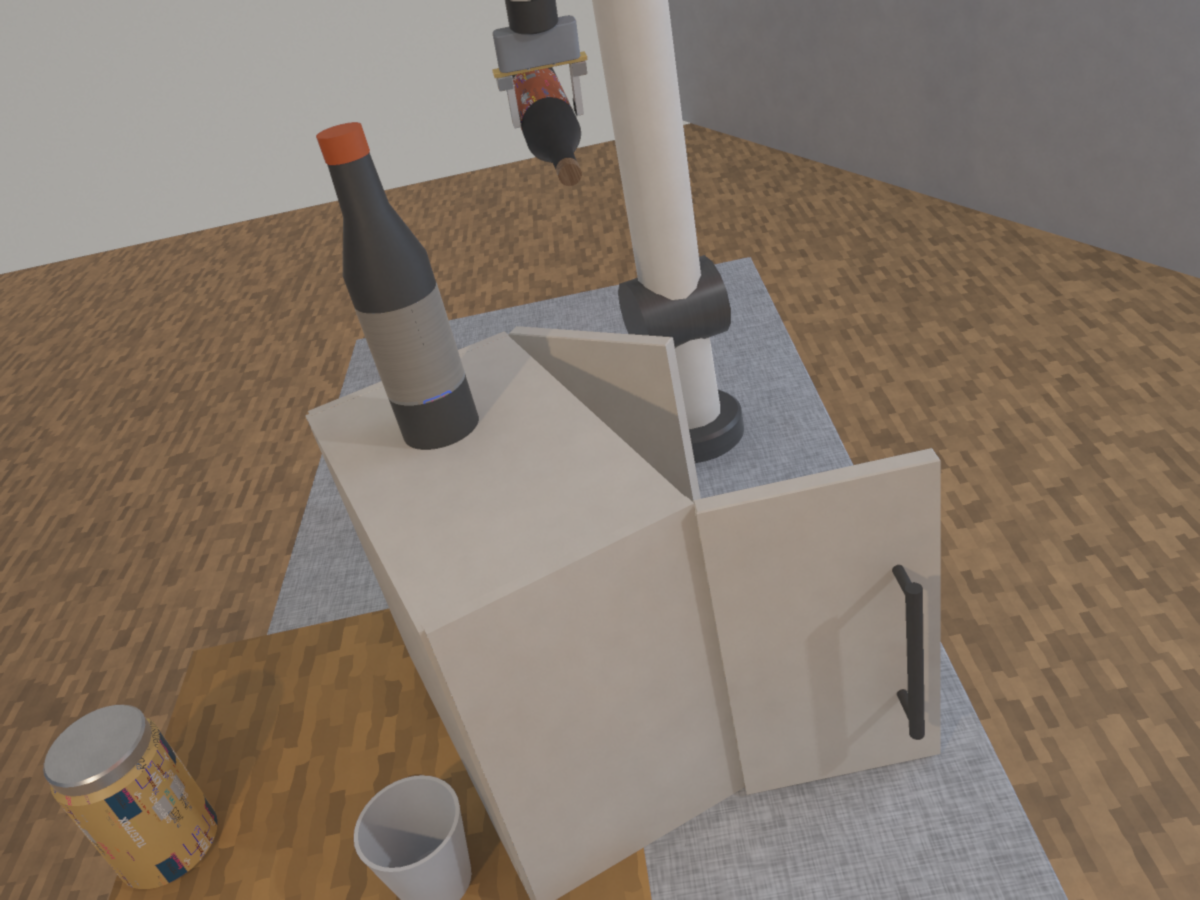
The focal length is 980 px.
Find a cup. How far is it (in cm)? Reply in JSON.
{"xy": [412, 836], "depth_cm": 77.0}
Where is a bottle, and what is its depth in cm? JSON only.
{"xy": [397, 301], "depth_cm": 66.3}
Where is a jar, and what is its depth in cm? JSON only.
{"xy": [131, 796], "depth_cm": 75.1}
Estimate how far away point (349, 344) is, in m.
3.669
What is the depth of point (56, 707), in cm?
232.7
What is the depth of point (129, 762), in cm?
74.7
